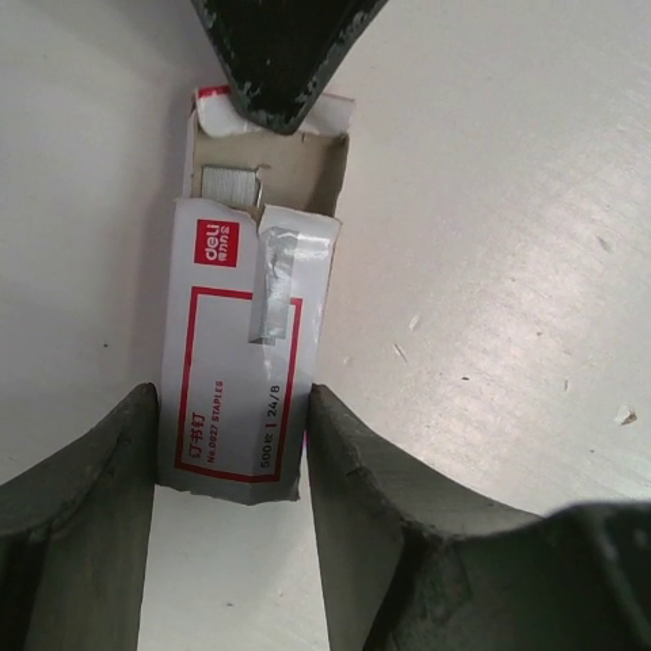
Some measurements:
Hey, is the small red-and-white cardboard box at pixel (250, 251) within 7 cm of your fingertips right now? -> Yes
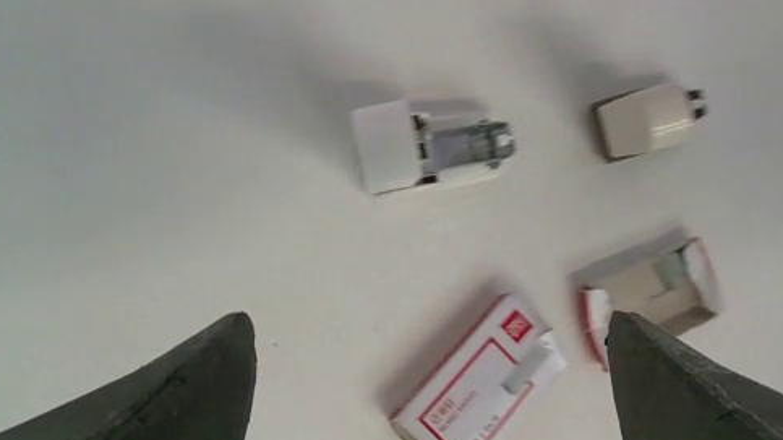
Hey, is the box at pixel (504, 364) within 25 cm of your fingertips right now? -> Yes
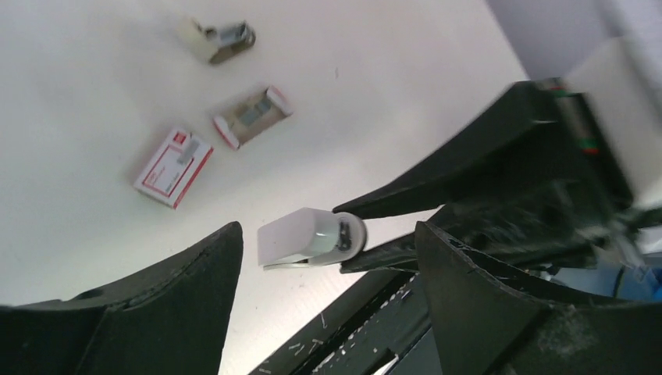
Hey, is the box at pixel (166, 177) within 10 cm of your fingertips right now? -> No
